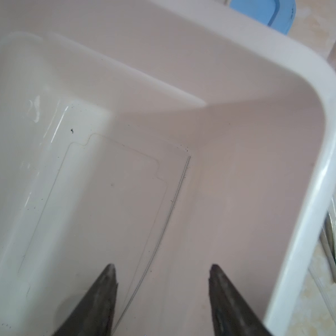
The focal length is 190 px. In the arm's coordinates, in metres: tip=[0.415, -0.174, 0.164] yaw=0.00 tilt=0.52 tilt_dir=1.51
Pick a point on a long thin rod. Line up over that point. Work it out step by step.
Long thin rod: pixel (173, 204)
Going straight down, the gripper lands at: (155, 215)
Offset right in the picture: about 0.023 m
Offset up in the picture: about 0.013 m
Picture right, in the arm's axes = (cos(yaw), sin(yaw)) = (cos(0.00), sin(0.00)) = (1.000, 0.000)
Picture up, in the arm's axes = (-sin(yaw), cos(yaw)) = (0.000, 1.000)
Move = offset right * picture right + offset up * picture up = 0.023 * (1.000, 0.000) + 0.013 * (0.000, 1.000) = (0.023, 0.013) m
New position = tip + move = (0.415, -0.174) + (0.023, 0.013) = (0.438, -0.161) m
Distance to move = sqrt(0.023^2 + 0.013^2) = 0.026 m
Lined up already (within 0.02 m)? 0.026 >= 0.02, so no
